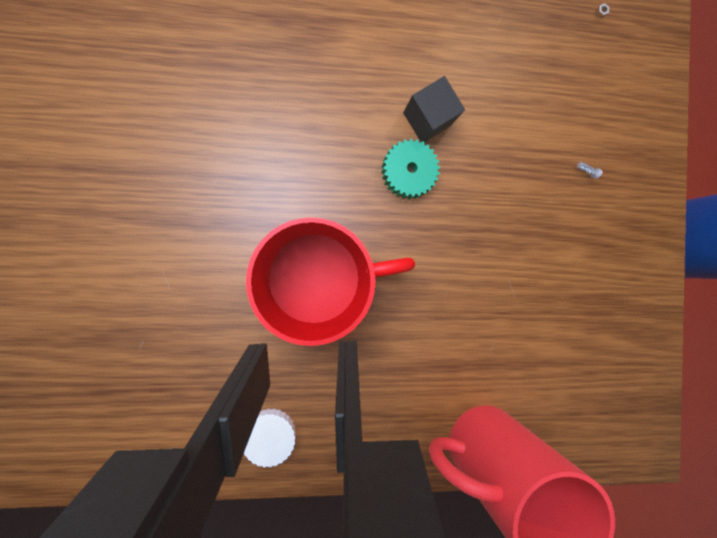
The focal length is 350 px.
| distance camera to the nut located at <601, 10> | 336 millimetres |
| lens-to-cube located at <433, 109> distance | 284 millimetres |
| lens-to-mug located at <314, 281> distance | 301 millimetres |
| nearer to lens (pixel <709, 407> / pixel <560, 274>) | pixel <560, 274> |
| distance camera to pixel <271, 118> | 302 millimetres |
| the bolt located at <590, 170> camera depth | 327 millimetres |
